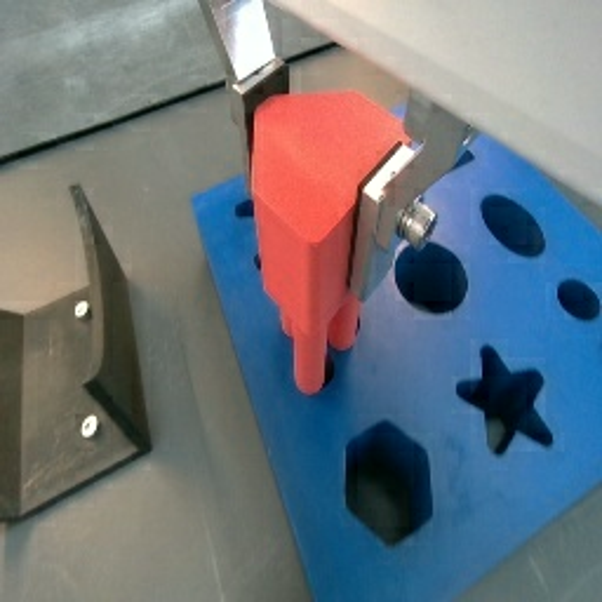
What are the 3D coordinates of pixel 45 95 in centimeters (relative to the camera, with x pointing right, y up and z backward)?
(-25.5, 15.8, -37.3)

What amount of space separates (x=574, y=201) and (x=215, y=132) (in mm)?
334

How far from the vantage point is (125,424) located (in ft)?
0.675

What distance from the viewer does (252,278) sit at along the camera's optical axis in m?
0.225

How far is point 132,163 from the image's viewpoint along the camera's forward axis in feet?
1.187

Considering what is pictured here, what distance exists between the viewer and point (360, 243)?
0.118m

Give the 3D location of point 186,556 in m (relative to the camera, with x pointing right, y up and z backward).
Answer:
(-0.060, -0.108, -0.204)

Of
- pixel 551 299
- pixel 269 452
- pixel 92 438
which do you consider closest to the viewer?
pixel 269 452

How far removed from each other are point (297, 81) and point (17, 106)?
290mm

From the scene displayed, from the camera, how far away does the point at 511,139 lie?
0.067m

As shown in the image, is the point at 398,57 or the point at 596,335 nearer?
the point at 398,57

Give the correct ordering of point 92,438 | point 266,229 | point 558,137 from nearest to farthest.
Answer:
point 558,137 → point 266,229 → point 92,438

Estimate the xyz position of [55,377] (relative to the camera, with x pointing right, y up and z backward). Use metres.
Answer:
(-0.166, -0.040, -0.252)

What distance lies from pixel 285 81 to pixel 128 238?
0.230m

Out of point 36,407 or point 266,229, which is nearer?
point 266,229

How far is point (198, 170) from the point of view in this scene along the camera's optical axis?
0.351m

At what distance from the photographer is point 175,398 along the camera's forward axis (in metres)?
0.248

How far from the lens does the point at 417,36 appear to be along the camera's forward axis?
71 millimetres

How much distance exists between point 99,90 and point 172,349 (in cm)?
25.5

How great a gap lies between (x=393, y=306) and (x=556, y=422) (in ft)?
0.289

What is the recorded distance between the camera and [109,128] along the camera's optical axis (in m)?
0.393

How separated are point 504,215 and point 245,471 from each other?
21.5cm

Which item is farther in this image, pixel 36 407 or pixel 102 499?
pixel 36 407
